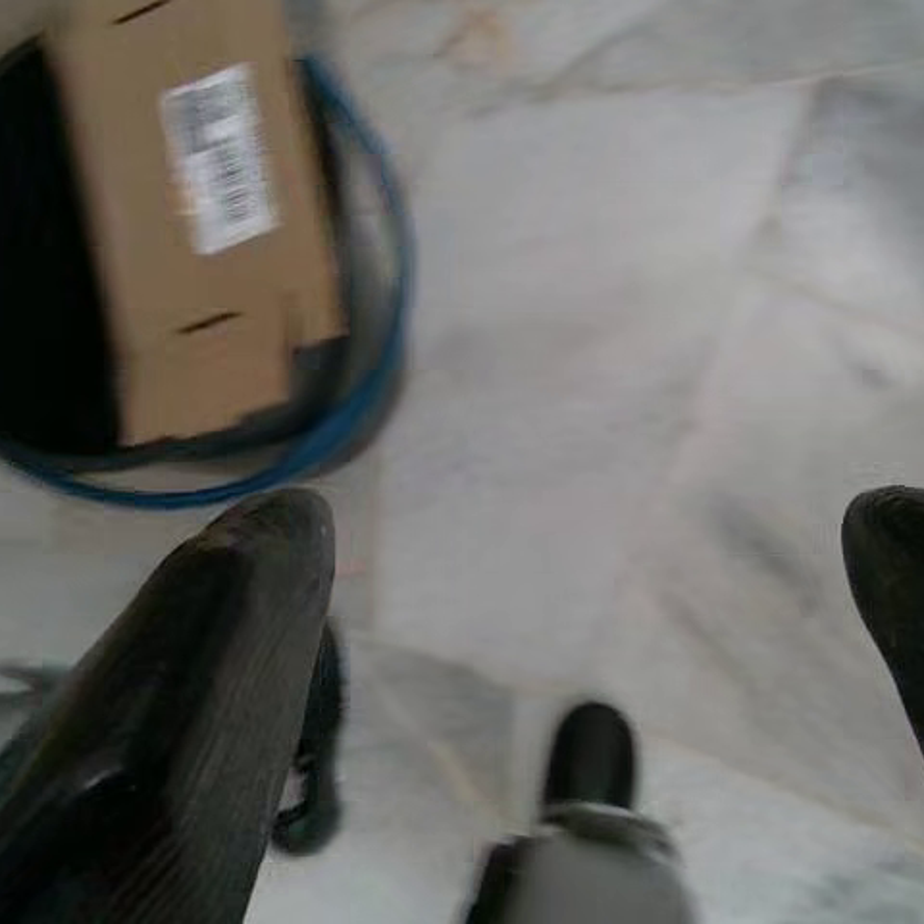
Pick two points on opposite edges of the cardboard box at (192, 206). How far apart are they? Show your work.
Real span ≈ 12.6 cm
Edge pixels: (89, 226), (320, 183)
Span in pixels = sqrt((320 - 89)^2 + (226 - 183)^2) = 235 px
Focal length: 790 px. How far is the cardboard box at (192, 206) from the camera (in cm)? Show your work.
Depth = focal length * real span / span in pixels = 790 * 12.6 / 235 = 42.4 cm
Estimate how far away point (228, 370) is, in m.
0.39
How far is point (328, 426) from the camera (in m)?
0.52
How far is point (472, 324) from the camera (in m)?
0.67
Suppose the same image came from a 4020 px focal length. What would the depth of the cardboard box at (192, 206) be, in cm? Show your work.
Depth = focal length * real span / span in pixels = 4020 * 12.6 / 235 = 215.5 cm
